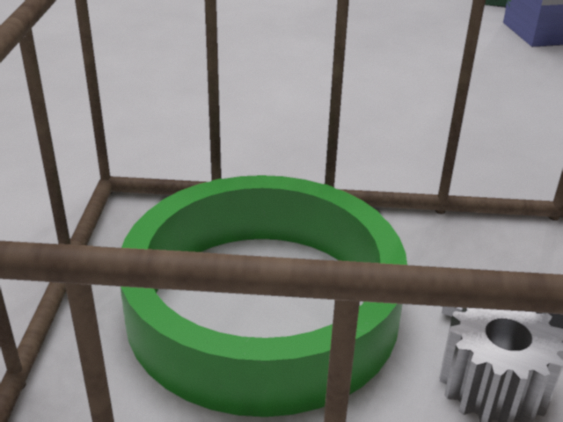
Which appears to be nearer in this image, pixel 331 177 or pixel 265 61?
pixel 331 177

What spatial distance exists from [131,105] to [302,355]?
20.8 cm

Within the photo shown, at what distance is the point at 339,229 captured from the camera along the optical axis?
10.54 inches

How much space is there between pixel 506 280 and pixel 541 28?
0.359 metres

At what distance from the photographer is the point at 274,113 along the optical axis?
367 mm

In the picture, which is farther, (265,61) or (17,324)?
(265,61)

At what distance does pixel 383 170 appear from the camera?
0.327m

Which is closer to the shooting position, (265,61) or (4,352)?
(4,352)

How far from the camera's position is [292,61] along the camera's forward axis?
41.8cm

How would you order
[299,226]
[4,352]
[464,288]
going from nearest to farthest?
[464,288], [4,352], [299,226]

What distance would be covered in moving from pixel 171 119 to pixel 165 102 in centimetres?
1.8

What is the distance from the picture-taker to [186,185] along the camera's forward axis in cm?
30.1

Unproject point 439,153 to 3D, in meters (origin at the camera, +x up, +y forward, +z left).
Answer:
(0.027, 0.340, -0.073)

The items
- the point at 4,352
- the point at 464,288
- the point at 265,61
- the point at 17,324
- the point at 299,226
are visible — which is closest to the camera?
the point at 464,288

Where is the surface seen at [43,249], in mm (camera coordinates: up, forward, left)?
(-6, 122, 39)

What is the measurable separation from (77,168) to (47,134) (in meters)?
0.093

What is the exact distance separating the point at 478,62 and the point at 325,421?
0.326 m

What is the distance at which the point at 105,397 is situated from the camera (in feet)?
0.465

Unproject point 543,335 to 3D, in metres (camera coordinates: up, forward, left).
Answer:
(-0.036, 0.215, -0.076)

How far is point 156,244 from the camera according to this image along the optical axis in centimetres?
25.0

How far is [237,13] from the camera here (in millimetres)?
477

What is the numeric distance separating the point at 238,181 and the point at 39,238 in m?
0.080

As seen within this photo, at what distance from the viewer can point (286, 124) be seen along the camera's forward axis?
0.359 meters
